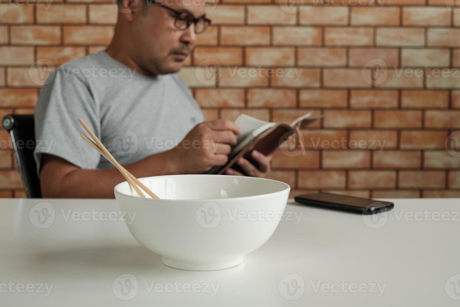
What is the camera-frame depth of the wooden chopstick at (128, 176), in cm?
51.4
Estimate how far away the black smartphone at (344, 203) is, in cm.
80.0
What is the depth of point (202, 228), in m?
0.42
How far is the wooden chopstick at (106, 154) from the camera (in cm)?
50.3
